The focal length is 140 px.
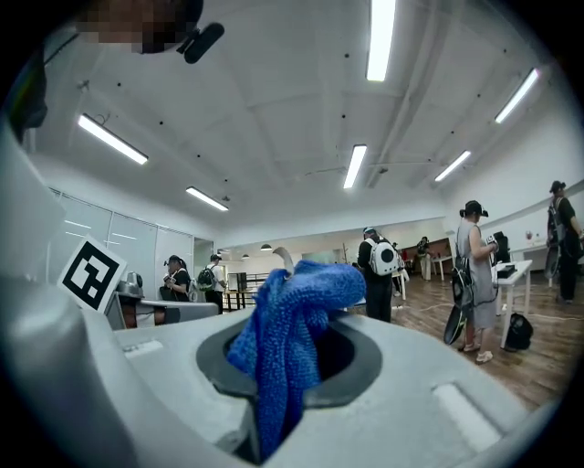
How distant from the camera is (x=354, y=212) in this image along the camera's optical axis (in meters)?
3.837

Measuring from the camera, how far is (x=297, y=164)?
3.050 metres

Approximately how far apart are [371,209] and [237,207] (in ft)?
13.998

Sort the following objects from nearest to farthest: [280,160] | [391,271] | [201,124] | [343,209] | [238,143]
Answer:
[391,271], [201,124], [238,143], [280,160], [343,209]

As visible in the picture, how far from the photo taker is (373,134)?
2165 mm

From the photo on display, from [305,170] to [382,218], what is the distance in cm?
263.9

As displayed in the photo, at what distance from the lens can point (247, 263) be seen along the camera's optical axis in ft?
17.888

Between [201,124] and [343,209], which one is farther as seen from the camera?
[343,209]

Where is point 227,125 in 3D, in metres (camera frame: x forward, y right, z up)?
(1.880, -1.144, 1.891)

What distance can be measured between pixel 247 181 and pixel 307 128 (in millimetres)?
2068

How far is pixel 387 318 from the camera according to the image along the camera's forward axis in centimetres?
153.8

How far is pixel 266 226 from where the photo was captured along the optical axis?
417.5 centimetres

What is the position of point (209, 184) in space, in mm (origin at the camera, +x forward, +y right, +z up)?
(3201, -2238, 1345)

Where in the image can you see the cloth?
(290,320)

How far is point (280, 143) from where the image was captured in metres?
2.436

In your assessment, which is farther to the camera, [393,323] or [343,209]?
[343,209]

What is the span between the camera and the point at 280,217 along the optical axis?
414.4cm

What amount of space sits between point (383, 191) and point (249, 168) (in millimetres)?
3945
